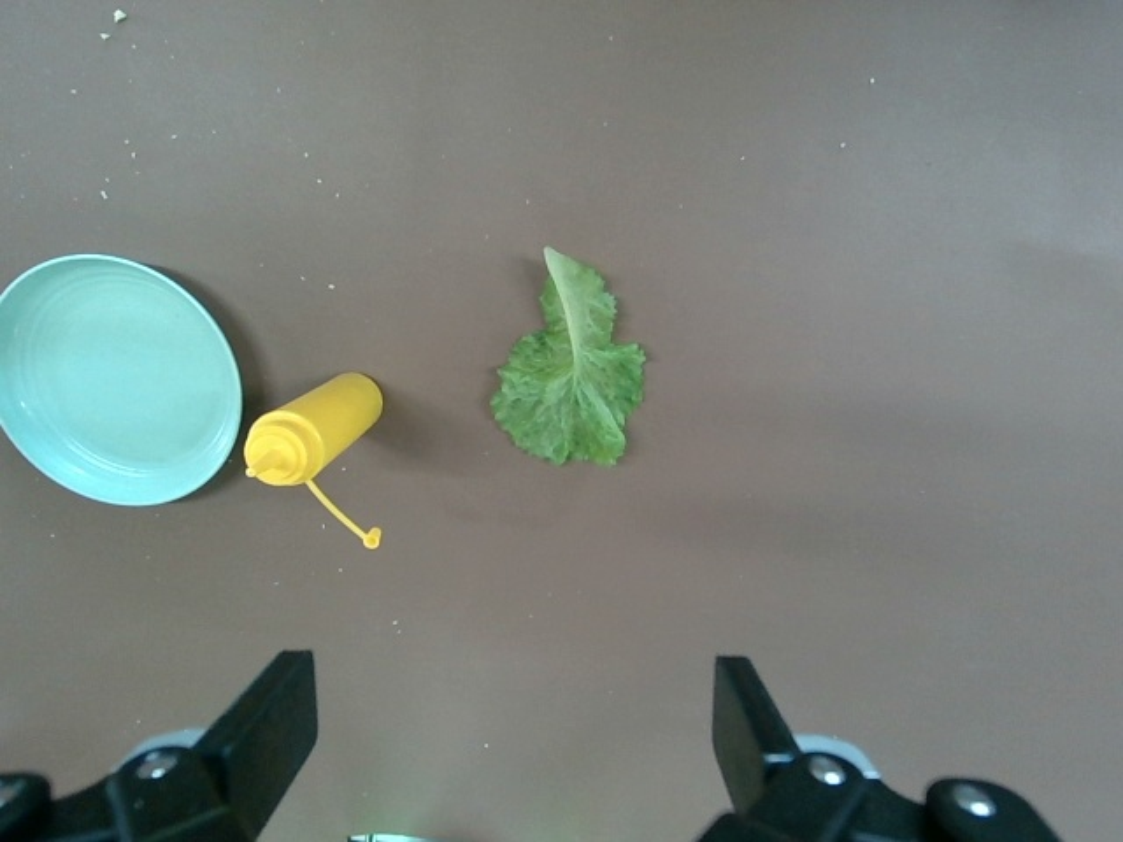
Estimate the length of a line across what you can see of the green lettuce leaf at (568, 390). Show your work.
True size ~ 13.8 cm
Edge pixels: (543, 456), (606, 293)
Size in the image = sqrt((606 - 543)**2 + (456 - 293)**2) = 175 px
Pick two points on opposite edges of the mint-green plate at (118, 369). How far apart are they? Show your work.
True size ~ 19.8 cm
Edge pixels: (121, 258), (121, 504)
Size in the image = 504 - 258 = 246 px
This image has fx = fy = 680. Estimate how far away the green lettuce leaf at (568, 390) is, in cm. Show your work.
Depth = focal length * true size / size in the image = 680 * 13.8 / 175 = 53.6 cm
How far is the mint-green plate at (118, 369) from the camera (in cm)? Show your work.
Depth = focal length * true size / size in the image = 680 * 19.8 / 246 = 54.7 cm
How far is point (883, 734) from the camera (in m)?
0.630
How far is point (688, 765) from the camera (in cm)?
64.1
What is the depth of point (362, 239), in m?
0.512
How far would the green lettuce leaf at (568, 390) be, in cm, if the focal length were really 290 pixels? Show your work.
Depth = focal length * true size / size in the image = 290 * 13.8 / 175 = 22.9 cm
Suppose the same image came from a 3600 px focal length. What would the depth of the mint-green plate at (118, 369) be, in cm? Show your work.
Depth = focal length * true size / size in the image = 3600 * 19.8 / 246 = 289.8 cm
